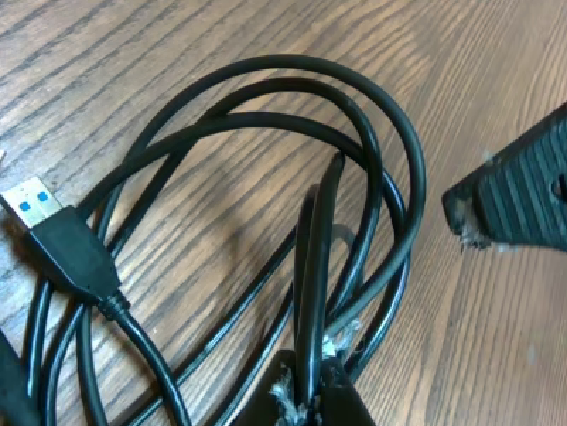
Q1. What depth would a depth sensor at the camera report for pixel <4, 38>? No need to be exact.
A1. 0.16 m

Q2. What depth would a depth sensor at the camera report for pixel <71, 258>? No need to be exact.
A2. 0.14 m

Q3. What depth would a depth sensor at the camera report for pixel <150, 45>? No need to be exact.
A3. 0.19 m

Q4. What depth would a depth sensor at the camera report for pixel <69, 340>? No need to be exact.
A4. 0.15 m

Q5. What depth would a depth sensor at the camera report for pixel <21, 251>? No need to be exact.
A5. 0.15 m

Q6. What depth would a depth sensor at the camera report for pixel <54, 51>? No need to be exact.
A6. 0.17 m

